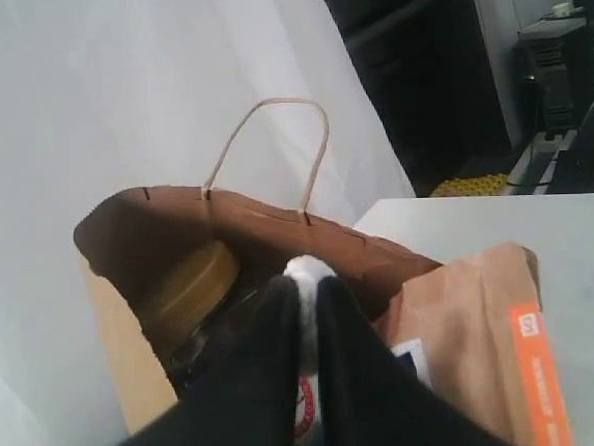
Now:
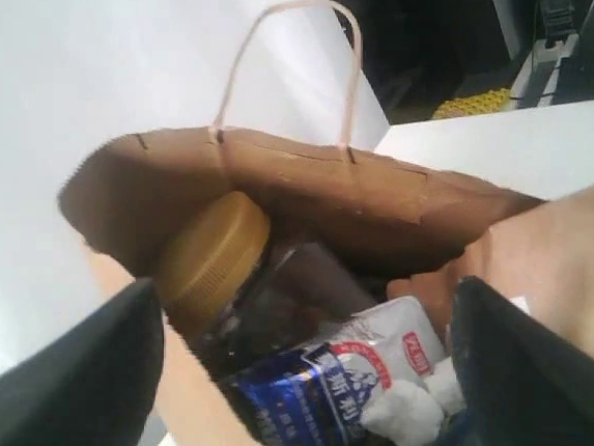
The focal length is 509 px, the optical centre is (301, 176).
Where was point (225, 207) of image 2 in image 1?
[205, 252]
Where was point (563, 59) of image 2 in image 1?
[561, 152]
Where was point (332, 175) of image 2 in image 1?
[292, 233]
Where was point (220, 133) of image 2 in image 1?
[208, 192]
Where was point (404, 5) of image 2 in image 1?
[412, 90]
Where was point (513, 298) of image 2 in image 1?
[413, 339]
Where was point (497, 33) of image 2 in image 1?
[498, 123]
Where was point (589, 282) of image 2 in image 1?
[463, 328]
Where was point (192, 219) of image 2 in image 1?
[178, 259]
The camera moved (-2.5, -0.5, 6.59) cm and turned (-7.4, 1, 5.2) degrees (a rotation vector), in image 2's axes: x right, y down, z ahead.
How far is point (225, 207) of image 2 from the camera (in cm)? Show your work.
Match in image 1: (205, 252)
Lens distortion: small
With the camera's turn undone = (205, 252) rotated by (7.4, -1, -5.2) degrees = (201, 195)
Shift in x = 201 - 225 = -24 px
Pixels from centre = 201 - 301 = -100 px
Depth = (focal length × move right - pixels from centre × move ahead) / shift = (509 × (-2.5) - (-100) × 6.59) / (-24) = (-1272.5 - (-659)) / (-24) = -613.5 / (-24) = 25.6 cm
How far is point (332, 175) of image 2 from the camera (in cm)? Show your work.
Match in image 1: (292, 233)
Lens distortion: small
With the camera's turn undone = (292, 233) rotated by (7.4, -1, -5.2) degrees = (285, 168)
Shift in x = 285 - 332 = -47 px
Pixels from centre = 285 - 301 = -16 px
Depth = (focal length × move right - pixels from centre × move ahead) / shift = (509 × (-2.5) - (-16) × 6.59) / (-47) = (-1272.5 - (-105.44)) / (-47) = -1167.06 / (-47) = 24.8 cm
